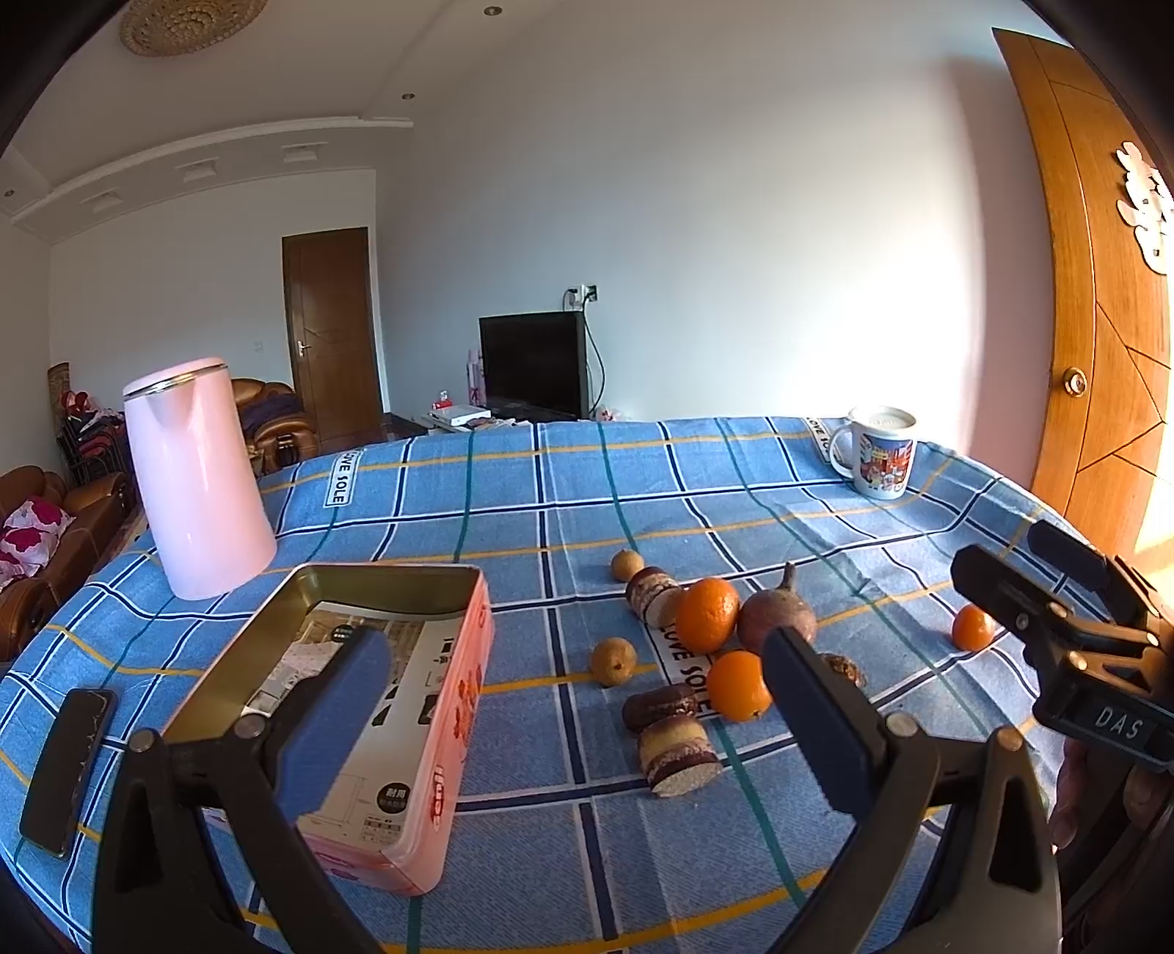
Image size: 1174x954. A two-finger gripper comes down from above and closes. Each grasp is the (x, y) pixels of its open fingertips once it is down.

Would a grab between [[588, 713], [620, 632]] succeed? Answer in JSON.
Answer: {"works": true}

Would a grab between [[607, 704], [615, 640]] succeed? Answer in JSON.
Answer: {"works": true}

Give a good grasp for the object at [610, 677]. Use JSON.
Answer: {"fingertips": [[574, 669], [652, 670]]}

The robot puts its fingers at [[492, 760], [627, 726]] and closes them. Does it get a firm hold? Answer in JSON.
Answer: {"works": false, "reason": "finger_hits_object"}

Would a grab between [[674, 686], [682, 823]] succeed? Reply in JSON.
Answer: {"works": true}

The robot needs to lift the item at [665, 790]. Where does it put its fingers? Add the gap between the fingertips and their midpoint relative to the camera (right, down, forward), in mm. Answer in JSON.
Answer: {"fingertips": [[613, 759], [721, 737]], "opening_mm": 55, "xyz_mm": [45, 119, 189]}

